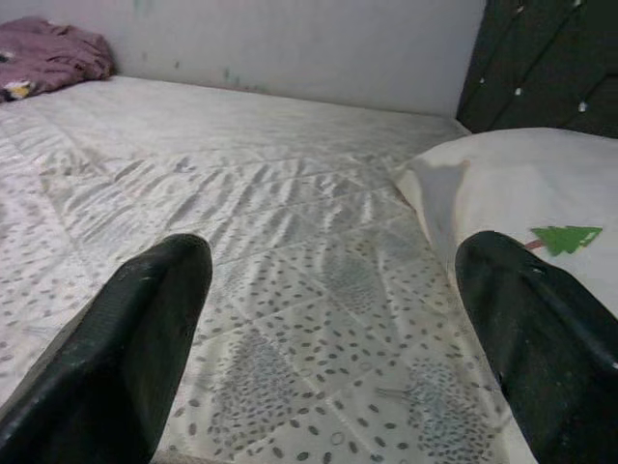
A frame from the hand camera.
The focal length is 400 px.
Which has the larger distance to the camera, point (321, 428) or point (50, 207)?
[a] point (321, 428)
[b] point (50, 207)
[b] point (50, 207)
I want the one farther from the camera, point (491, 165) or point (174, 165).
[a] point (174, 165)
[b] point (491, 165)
[a] point (174, 165)
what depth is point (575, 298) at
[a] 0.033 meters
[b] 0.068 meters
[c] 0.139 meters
[b] 0.068 meters
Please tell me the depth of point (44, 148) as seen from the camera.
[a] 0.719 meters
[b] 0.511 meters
[a] 0.719 meters
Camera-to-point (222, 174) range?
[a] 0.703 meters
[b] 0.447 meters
[a] 0.703 meters
